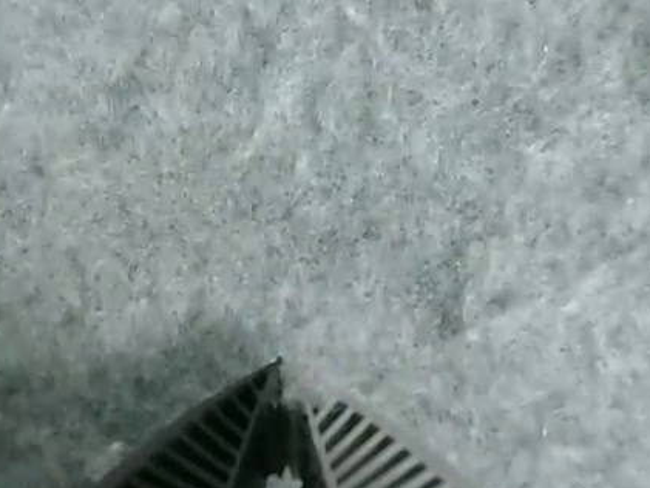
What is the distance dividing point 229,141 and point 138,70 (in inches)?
0.94

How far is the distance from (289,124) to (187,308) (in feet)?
0.137

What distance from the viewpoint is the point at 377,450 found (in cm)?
10.5

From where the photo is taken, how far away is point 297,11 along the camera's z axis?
5.61 inches

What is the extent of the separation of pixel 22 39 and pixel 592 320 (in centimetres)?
12.6

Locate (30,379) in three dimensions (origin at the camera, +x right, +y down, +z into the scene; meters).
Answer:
(-0.058, 0.026, 0.136)

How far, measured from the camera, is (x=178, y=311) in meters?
0.137

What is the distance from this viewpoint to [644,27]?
0.136 metres

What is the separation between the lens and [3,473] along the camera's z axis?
13.4 centimetres

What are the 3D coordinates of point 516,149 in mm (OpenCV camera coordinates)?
(37, -18, 135)

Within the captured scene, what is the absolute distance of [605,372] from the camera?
0.421 ft

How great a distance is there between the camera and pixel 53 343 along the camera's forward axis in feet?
0.448

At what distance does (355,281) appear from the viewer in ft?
0.443

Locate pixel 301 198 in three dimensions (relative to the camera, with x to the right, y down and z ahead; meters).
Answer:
(-0.005, -0.009, 0.138)

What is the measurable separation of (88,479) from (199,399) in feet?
0.086

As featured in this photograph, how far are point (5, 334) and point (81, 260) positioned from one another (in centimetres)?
2.1

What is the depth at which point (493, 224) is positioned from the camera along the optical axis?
0.134 meters

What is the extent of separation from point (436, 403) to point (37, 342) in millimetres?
78
